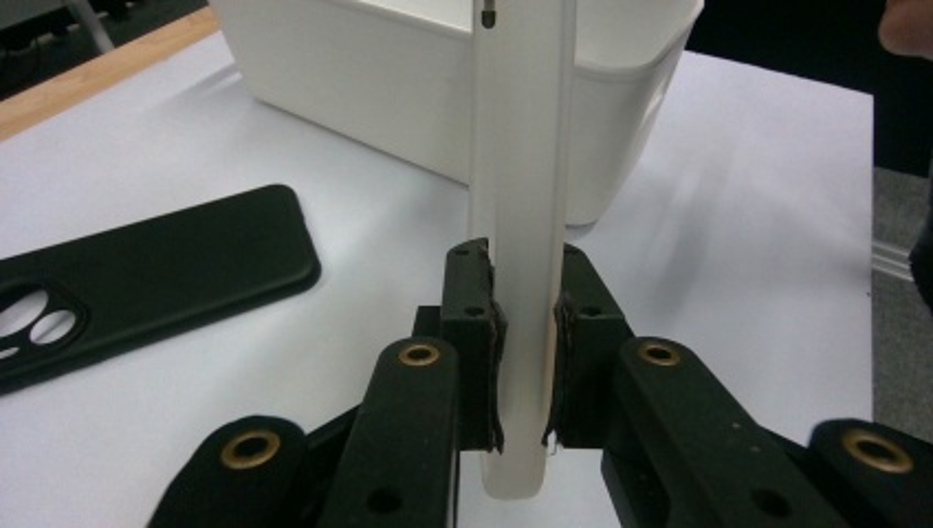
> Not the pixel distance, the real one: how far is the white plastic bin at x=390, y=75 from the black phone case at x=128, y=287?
about 16.1 cm
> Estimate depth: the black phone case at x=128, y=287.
about 22.0 cm
